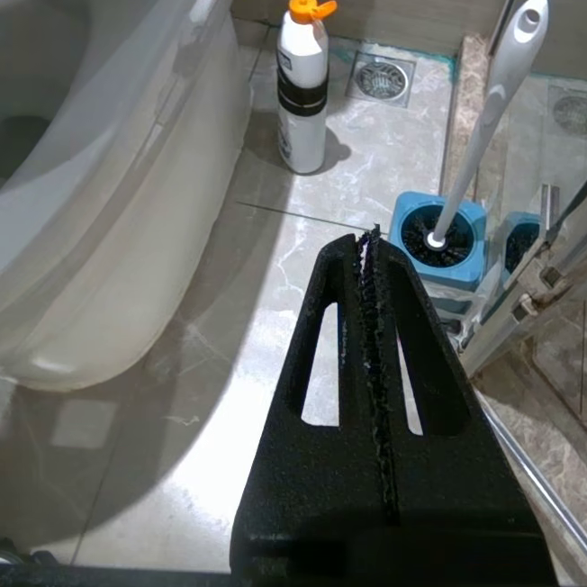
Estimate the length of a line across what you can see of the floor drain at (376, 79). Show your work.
Physical size ≈ 7.7 cm
Endpoints: (355, 77), (406, 84)
Size in pixels = sqrt((406 - 355)^2 + (84 - 77)^2) = 51 px
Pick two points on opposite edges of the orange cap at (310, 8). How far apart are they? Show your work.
Physical size ≈ 5.0 cm
Endpoints: (289, 8), (336, 8)
Size in pixels = 336 - 289 = 47 px
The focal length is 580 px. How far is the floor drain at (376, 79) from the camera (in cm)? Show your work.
Depth = focal length * physical size / size in pixels = 580 * 7.7 / 51 = 87.6 cm
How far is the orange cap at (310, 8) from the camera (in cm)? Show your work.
Depth = focal length * physical size / size in pixels = 580 * 5.0 / 47 = 61.7 cm
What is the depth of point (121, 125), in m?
0.37
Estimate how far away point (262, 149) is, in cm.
81.2
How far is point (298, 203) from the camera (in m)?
0.78
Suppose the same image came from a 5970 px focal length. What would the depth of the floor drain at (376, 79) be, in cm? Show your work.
Depth = focal length * physical size / size in pixels = 5970 * 7.7 / 51 = 901.4 cm
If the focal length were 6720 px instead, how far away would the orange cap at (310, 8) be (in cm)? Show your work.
Depth = focal length * physical size / size in pixels = 6720 * 5.0 / 47 = 714.9 cm
